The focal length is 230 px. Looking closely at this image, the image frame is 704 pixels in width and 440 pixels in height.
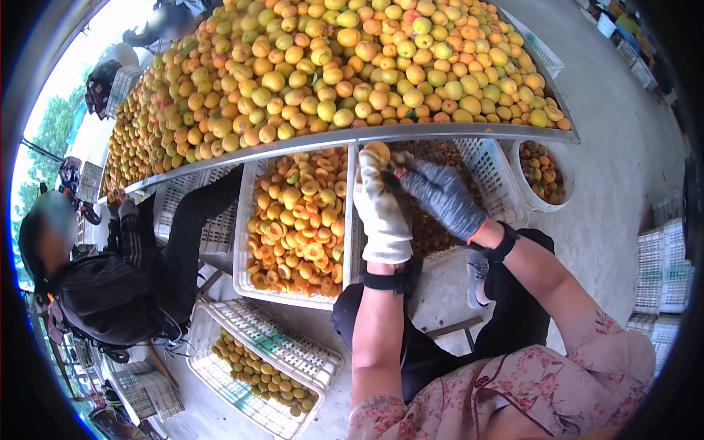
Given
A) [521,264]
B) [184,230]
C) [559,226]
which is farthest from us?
[559,226]

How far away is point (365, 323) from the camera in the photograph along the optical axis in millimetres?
286

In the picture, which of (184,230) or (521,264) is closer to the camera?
(521,264)

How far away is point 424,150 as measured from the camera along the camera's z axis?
0.805 metres

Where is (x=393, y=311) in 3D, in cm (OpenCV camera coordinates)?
(5.0, 14.0, 28.5)

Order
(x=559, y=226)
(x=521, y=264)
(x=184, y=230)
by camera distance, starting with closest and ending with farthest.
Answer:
(x=521, y=264), (x=184, y=230), (x=559, y=226)

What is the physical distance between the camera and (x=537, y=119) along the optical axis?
0.332m

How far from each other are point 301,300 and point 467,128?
54.3cm

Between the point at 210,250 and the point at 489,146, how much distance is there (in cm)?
105.4

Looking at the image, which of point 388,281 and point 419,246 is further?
point 419,246

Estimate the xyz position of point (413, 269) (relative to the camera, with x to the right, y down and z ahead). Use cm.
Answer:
(8.6, 9.0, 32.5)

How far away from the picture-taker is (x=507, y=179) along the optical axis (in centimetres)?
51.3

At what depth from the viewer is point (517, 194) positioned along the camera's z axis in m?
0.488

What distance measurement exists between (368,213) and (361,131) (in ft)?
0.619

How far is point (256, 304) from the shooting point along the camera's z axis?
80.9 centimetres

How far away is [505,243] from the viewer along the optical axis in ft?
0.816

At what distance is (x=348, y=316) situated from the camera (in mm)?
328

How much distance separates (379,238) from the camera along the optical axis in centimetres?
27.6

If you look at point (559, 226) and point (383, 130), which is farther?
point (559, 226)

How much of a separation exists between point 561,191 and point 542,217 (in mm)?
219

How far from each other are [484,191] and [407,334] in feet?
1.817

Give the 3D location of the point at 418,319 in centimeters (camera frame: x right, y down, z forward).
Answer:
(21.6, 38.9, 70.5)

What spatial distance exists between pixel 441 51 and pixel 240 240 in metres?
0.714
